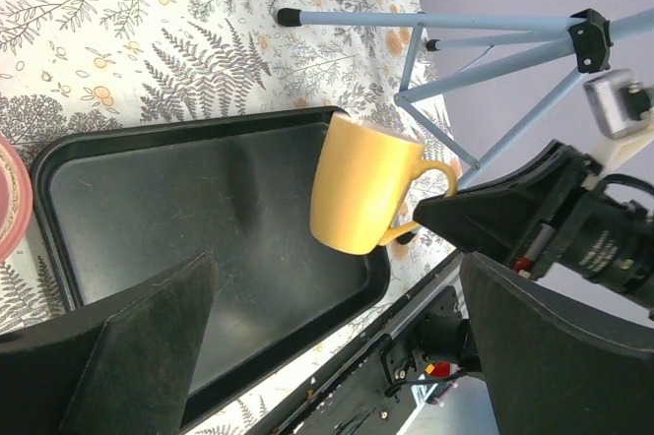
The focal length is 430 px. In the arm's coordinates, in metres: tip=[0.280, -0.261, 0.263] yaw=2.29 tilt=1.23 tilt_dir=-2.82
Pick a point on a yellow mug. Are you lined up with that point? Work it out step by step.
Yellow mug: at (369, 168)
Spot straight below the gripper: (98, 268)
Error right in the image ~ 0.124 m
Error up in the image ~ 0.072 m
Image right, in the arm's axes = (cos(yaw), sin(yaw)) = (cos(2.29), sin(2.29)) = (-0.659, 0.752)
Image up, in the arm's axes = (-sin(yaw), cos(yaw)) = (-0.752, -0.659)
Move = error right * image right + error up * image up = 0.124 * (-0.659, 0.752) + 0.072 * (-0.752, -0.659) = (-0.136, 0.046) m
New position = tip + move = (0.280, -0.261) + (-0.136, 0.046) = (0.144, -0.215) m
Distance to move = sqrt((-0.136)**2 + 0.046**2) = 0.144 m
Lined up (within 0.02 m)? 0.144 >= 0.02, so no
